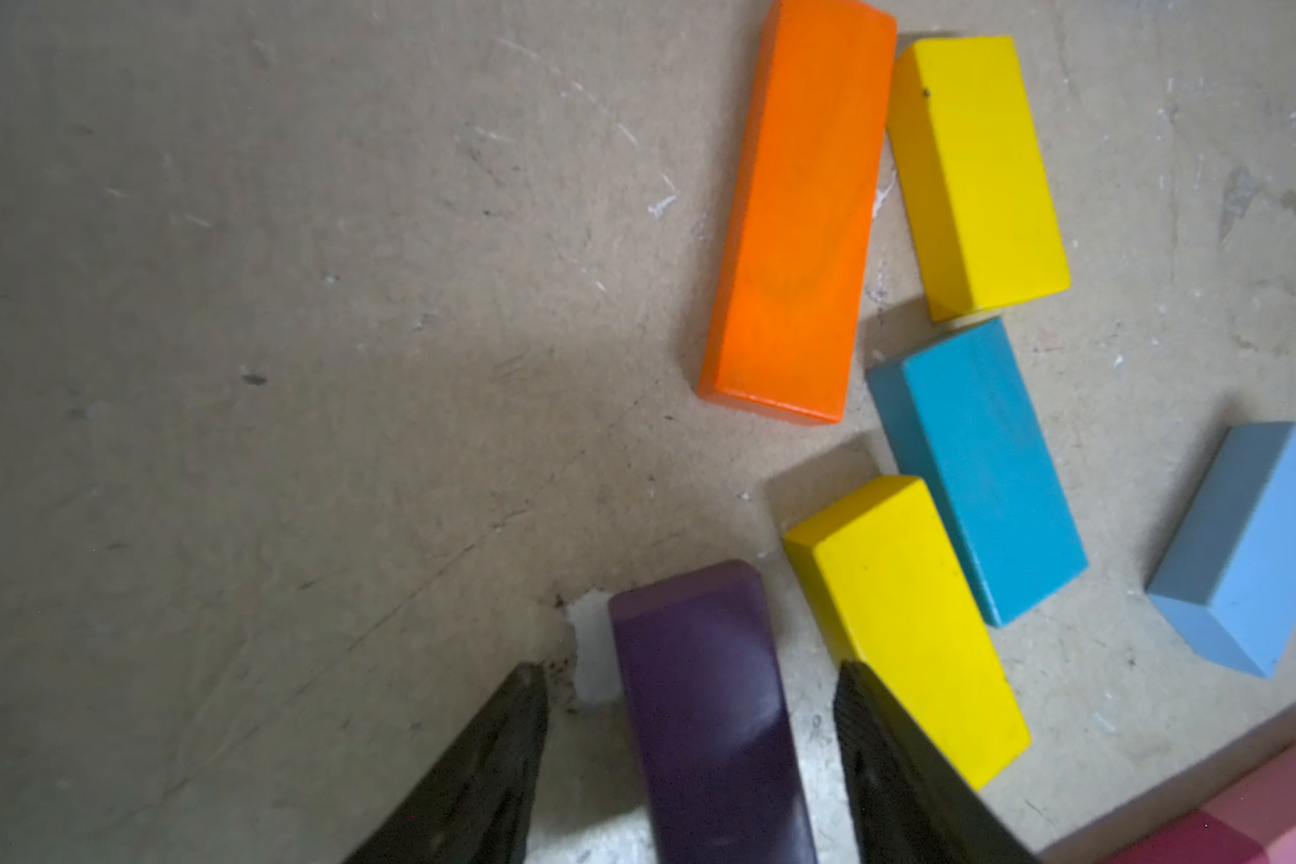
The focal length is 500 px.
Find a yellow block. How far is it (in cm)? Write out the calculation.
Location: (959, 113)
Opposite edges: (941, 39), (1003, 306)
Apparent span = √((1003 - 941)² + (306 - 39)²) = 274 px
Actual span ≈ 6.0 cm
Distance from the camera = focal length · actual span / apparent span = 500 · 6.0 / 274 = 10.9 cm
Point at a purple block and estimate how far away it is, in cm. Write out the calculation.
Location: (692, 624)
Opposite edges: (637, 738), (786, 709)
Apparent span = √((786 - 637)² + (738 - 709)²) = 152 px
Actual span ≈ 2.8 cm
Distance from the camera = focal length · actual span / apparent span = 500 · 2.8 / 152 = 9.2 cm
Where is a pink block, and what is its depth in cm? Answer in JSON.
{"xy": [1197, 837], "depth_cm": 12.9}
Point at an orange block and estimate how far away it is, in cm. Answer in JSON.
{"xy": [801, 221], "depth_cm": 10.4}
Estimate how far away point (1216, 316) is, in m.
0.154
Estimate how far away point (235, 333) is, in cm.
9.0
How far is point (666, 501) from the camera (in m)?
0.107
